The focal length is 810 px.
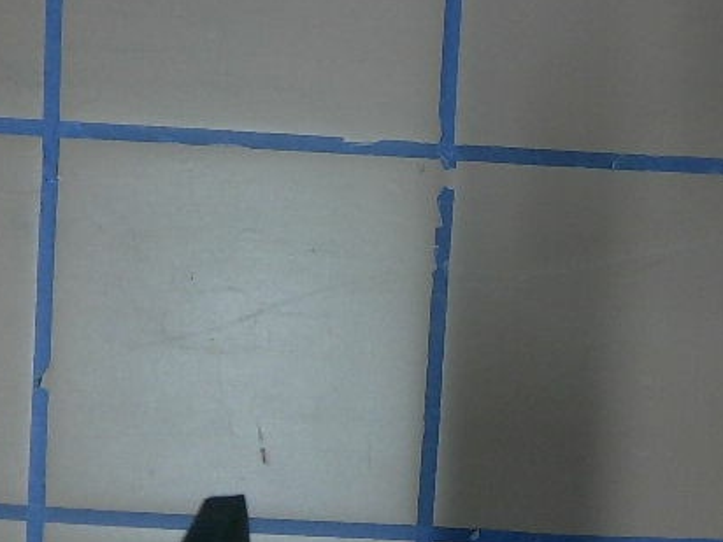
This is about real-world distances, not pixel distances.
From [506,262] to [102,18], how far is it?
0.927ft

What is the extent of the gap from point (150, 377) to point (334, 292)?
124 mm

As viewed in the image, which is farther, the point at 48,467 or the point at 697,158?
the point at 48,467

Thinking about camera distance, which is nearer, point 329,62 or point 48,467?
point 329,62

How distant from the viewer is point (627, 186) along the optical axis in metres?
0.48

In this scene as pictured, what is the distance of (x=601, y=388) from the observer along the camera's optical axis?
0.50 meters

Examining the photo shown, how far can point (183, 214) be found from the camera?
501 mm

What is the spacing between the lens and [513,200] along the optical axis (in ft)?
1.59

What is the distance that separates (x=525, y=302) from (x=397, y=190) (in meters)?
0.10

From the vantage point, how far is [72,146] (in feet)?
1.64

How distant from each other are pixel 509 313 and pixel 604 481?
0.12 meters

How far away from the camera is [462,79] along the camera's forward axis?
0.48 meters

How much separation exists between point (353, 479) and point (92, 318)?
0.617 feet

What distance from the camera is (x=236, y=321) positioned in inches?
19.98

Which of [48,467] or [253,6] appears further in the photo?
[48,467]

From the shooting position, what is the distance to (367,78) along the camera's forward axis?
483mm

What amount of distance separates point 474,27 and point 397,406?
0.774 ft

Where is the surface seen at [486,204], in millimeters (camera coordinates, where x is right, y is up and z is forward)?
(76, 40, 488)

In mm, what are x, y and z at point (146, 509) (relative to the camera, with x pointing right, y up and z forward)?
(-132, -147, 526)

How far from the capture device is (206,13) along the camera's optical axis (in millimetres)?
484

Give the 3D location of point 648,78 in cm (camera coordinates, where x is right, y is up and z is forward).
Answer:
(17.3, 11.6, 47.1)
